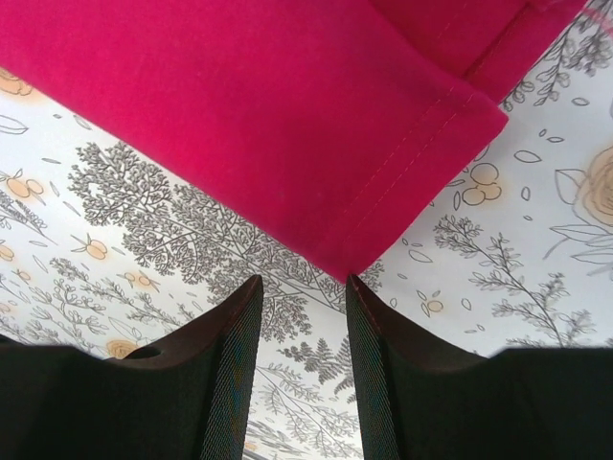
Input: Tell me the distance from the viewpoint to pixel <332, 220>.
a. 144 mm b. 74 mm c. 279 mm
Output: a
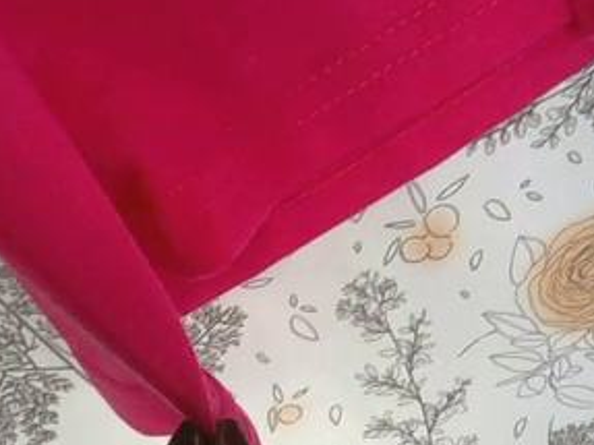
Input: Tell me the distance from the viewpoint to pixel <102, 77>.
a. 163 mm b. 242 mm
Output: a
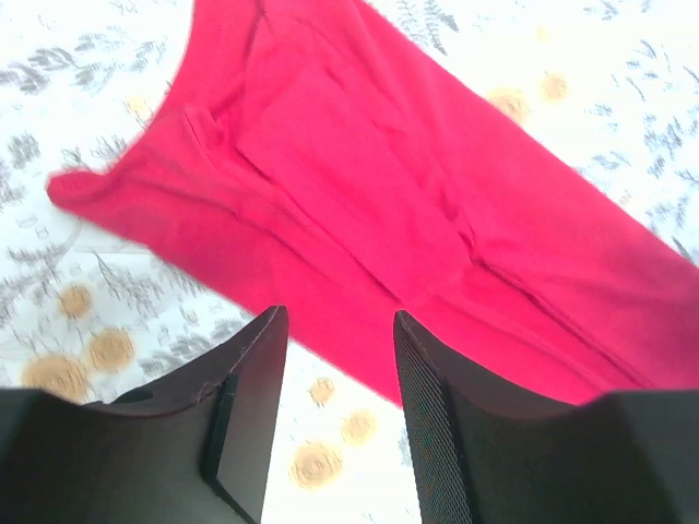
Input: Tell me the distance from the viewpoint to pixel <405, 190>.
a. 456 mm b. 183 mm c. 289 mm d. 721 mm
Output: c
